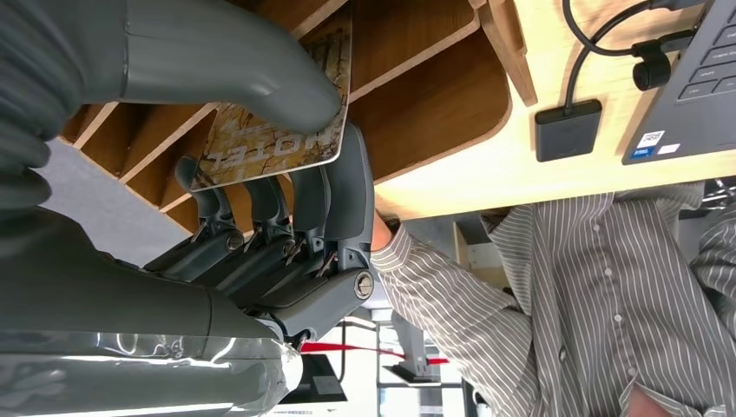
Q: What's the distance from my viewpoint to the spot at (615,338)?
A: approx. 0.465 m
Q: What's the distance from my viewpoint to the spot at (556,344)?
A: approx. 0.483 m
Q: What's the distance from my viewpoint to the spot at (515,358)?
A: approx. 0.487 m
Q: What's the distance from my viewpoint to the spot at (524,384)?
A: approx. 0.483 m
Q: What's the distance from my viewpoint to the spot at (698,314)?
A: approx. 0.450 m
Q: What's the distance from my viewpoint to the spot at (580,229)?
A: approx. 0.533 m
